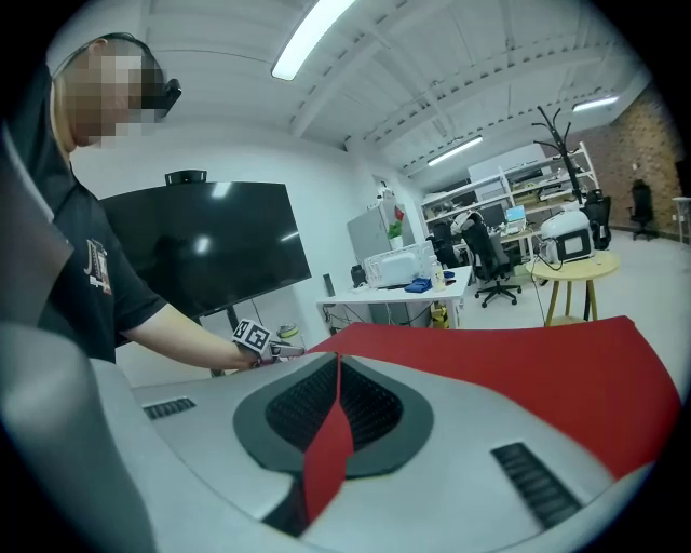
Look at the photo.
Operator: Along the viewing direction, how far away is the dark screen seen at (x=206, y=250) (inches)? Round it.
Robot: 27 in
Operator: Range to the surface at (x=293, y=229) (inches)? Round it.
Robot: 42 in
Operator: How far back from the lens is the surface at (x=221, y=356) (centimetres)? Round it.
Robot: 32 cm
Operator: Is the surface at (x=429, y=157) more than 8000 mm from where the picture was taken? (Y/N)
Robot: N
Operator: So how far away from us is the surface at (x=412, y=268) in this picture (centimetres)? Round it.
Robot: 97 cm
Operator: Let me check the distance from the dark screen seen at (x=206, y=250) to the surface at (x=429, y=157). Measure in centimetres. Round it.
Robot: 442 cm
